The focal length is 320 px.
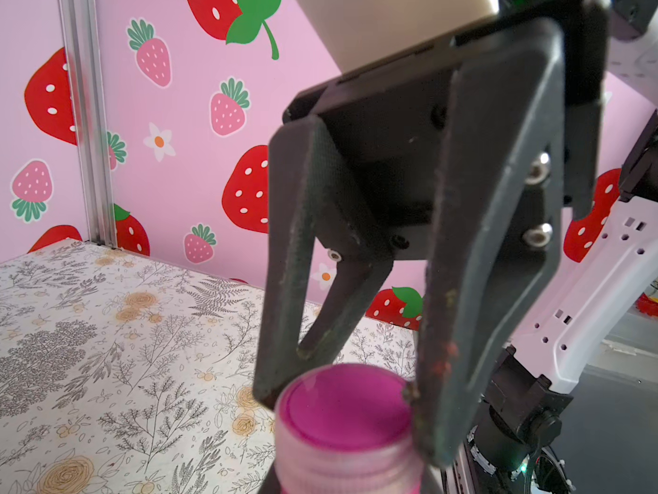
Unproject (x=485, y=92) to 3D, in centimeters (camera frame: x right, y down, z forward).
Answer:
(3.4, -3.1, 6.7)

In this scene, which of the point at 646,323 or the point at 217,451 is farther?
the point at 646,323

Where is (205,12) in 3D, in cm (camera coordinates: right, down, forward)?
(-18.6, -33.8, 53.8)

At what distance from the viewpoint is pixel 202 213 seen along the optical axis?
66.3 cm

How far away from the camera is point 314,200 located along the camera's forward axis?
96 millimetres

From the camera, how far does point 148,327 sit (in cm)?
49.2

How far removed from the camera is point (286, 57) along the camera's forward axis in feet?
1.754

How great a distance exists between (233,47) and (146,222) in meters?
0.363

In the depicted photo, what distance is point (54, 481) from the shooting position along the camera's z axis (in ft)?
0.979

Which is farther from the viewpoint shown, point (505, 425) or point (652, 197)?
point (505, 425)

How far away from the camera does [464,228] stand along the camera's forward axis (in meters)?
0.062

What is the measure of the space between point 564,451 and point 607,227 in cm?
31.6

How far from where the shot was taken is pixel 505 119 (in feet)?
0.206

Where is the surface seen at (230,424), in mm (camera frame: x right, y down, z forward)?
(-112, 194, 371)

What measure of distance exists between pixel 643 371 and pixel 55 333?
1025mm

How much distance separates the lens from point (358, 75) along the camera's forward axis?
0.103 metres

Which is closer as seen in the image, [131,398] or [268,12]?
[131,398]

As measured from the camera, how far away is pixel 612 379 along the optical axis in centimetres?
57.7

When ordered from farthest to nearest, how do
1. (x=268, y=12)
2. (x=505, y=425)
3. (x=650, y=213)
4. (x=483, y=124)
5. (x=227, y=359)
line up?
1. (x=268, y=12)
2. (x=227, y=359)
3. (x=505, y=425)
4. (x=650, y=213)
5. (x=483, y=124)

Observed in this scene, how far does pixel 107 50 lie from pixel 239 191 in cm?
28.8

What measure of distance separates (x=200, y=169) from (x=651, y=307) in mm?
924

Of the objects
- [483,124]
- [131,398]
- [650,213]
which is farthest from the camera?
[131,398]

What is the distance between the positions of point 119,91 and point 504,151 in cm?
71.4
